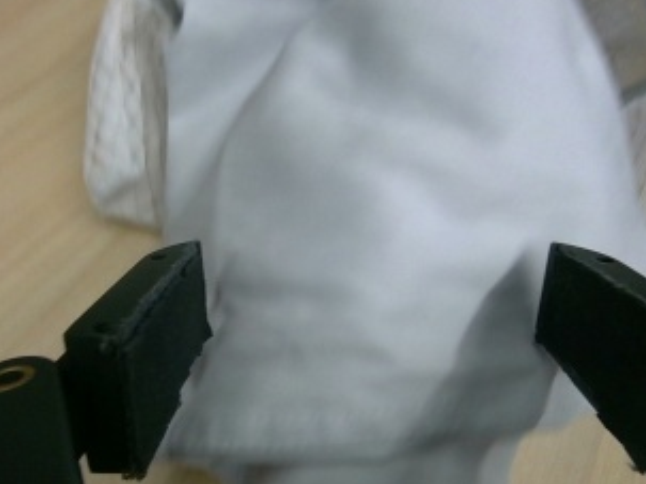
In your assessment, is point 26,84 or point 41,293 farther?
point 26,84

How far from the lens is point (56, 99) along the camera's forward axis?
0.196 meters

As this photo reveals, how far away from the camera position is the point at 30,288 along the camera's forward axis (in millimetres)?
161

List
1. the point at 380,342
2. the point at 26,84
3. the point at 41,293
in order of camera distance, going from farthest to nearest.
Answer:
the point at 26,84 > the point at 41,293 > the point at 380,342

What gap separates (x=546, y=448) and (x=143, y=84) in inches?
7.59

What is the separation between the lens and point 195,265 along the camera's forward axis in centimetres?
8.6

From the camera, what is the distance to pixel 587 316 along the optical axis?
0.082 m

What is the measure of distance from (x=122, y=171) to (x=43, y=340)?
63 mm

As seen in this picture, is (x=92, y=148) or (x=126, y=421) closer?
(x=126, y=421)

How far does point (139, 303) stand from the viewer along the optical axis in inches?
2.73

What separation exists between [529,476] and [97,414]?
14.6 cm

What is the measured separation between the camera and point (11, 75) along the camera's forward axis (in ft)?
0.654

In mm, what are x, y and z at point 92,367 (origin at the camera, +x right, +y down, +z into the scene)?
(-31, 17, 63)

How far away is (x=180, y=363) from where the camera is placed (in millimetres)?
80

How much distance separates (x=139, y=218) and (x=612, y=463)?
0.191m

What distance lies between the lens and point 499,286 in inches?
3.77

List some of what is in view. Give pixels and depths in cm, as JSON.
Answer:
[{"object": "white garment", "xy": [382, 231], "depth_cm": 8.9}]

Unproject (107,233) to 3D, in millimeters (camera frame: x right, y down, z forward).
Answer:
(-80, -3, 172)
